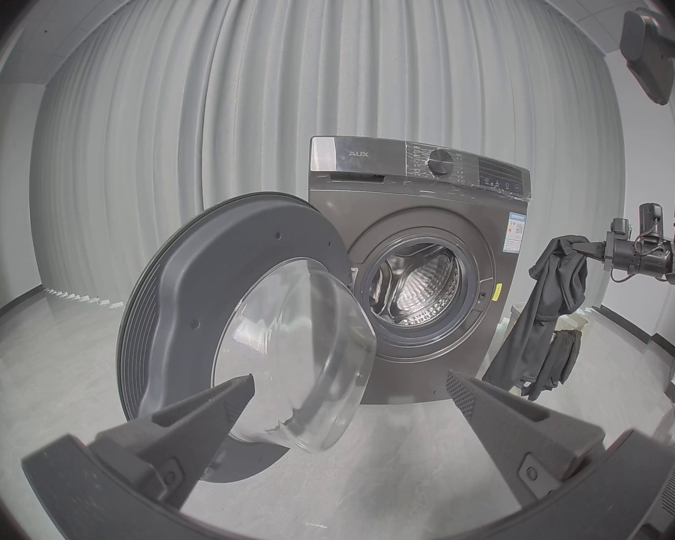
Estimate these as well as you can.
Estimate depth: the surface at [313, 238]. In inches, please. A rough figure will do. Just the number.
12
the surface at [174, 200] or the surface at [224, 262] nearer to camera
surface at [224, 262]
What depth would a depth sensor at the camera report for the surface at [196, 332] in inches? A rough figure will do. Just the number.
6
30 inches: is the surface at [443, 317] farther than that from the camera? Return a boolean.
False
Please tell me the depth of the surface at [350, 159] as seen from the camera. In inches, please. A rough figure will do. Just the number.
16
What is the depth value of the surface at [396, 239] in inches? A rough figure will do. Just the number.
19
I want to know how far the surface at [443, 317] is from the surface at [196, 332]. In inches, please. A rough figure will do. Just the number.
25
